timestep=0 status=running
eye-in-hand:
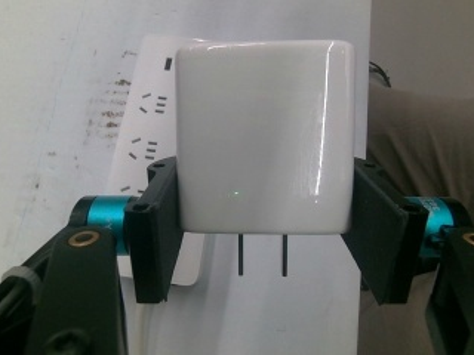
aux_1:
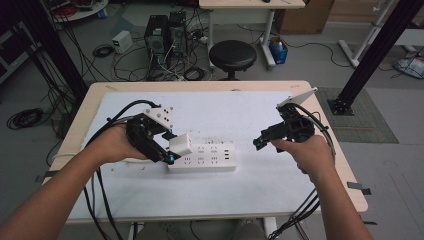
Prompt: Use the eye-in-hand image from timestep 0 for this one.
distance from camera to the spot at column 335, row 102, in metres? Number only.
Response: 0.090

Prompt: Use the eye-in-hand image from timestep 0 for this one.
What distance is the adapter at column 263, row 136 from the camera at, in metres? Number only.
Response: 0.092

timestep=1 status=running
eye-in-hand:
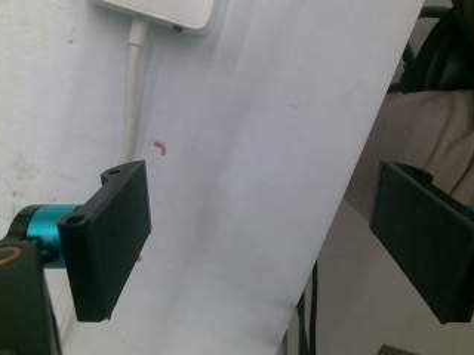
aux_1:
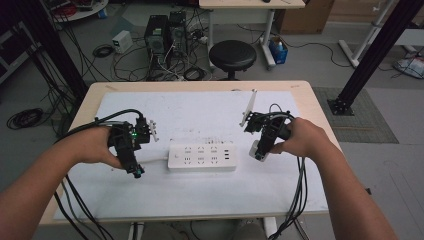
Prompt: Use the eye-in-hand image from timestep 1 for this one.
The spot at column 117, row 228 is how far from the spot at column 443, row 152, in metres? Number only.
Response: 0.387

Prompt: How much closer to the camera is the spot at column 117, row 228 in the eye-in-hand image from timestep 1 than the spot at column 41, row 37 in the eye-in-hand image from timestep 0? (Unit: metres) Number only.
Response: 0.242

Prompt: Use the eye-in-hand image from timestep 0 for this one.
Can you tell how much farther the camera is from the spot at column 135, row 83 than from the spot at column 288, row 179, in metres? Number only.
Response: 0.188

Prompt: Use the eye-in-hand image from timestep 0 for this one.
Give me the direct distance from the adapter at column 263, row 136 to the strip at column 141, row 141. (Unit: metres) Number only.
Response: 0.198

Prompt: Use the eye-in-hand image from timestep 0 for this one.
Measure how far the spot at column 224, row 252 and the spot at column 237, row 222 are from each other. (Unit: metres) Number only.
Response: 0.187

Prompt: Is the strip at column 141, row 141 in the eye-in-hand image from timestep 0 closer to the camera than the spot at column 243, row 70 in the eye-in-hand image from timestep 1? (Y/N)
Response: N

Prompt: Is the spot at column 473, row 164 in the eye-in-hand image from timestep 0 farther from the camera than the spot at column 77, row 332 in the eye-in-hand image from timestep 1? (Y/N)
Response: Y

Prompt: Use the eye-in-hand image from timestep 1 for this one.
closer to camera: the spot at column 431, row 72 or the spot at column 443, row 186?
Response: spot at column 443, row 186

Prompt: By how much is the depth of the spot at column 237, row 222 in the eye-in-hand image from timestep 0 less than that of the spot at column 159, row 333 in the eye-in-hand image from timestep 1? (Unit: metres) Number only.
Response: 0.191

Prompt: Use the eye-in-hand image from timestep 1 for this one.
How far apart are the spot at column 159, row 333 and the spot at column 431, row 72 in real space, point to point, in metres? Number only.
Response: 0.495

